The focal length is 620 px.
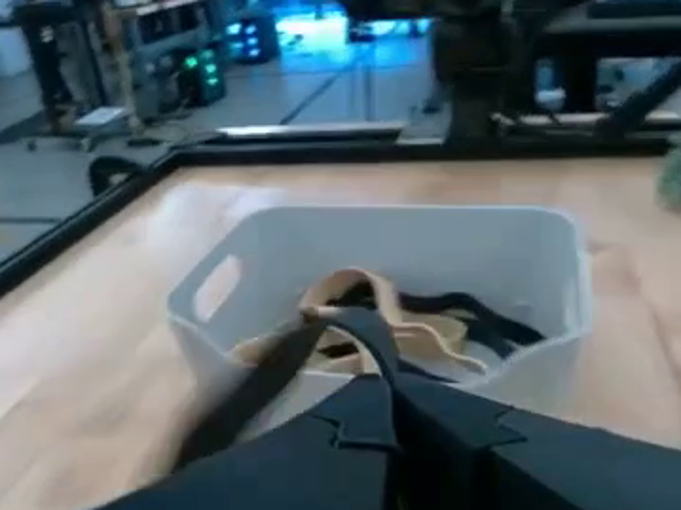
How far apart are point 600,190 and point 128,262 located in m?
0.430

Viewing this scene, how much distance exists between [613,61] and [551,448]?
1.175 metres

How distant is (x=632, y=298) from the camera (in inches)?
15.86

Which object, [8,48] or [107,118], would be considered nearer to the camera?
[107,118]

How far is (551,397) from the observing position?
0.851ft

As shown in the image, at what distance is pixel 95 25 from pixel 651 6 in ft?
12.952

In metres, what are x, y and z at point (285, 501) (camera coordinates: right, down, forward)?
(-0.005, 0.020, 0.049)

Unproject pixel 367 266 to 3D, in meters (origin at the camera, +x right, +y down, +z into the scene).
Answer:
(0.016, 0.008, 0.388)

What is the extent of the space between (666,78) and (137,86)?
13.933ft

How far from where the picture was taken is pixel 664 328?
0.369 meters

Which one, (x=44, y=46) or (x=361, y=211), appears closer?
(x=361, y=211)

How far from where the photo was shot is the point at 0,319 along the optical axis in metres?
0.463

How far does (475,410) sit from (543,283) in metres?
0.286

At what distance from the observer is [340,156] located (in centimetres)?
72.1

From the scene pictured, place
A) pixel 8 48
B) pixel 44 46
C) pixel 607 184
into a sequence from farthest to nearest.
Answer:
pixel 8 48 > pixel 44 46 > pixel 607 184

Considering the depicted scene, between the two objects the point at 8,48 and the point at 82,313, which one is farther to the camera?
the point at 8,48

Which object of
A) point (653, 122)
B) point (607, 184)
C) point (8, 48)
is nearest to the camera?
point (607, 184)

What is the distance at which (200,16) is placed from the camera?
4508 millimetres

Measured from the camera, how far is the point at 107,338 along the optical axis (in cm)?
42.5

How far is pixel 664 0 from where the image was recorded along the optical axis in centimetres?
100.8

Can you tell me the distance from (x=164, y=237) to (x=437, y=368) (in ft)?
1.125

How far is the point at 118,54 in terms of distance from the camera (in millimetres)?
4180

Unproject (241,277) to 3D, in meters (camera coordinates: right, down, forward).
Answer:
(-0.061, 0.014, 0.374)
